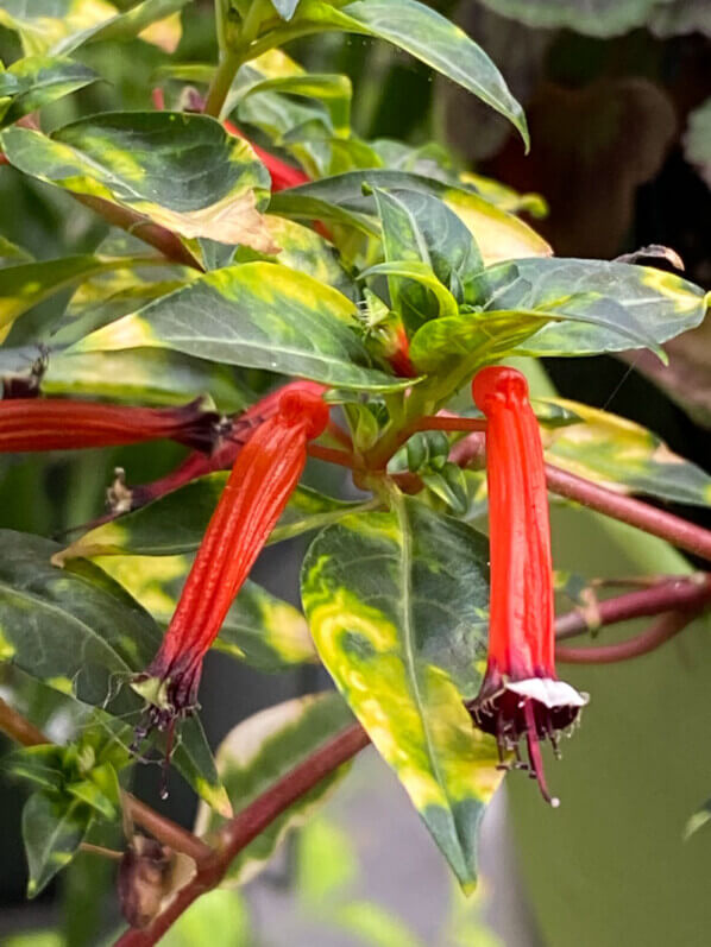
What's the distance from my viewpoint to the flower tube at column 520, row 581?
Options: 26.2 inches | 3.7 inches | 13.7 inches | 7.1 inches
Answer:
3.7 inches
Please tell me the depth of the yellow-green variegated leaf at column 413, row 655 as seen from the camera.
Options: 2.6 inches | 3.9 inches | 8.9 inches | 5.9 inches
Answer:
3.9 inches
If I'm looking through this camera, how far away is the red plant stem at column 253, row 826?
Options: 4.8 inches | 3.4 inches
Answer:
4.8 inches
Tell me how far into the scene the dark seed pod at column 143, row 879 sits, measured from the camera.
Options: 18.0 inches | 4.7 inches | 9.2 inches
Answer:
4.7 inches
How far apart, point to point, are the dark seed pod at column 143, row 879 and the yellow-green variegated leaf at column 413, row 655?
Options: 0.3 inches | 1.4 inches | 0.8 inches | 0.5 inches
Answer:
1.4 inches
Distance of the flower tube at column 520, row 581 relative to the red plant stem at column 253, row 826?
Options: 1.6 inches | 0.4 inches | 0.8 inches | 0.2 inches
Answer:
1.6 inches
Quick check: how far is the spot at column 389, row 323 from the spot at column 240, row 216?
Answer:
0.5 inches.
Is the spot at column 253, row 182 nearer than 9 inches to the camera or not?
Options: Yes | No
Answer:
Yes
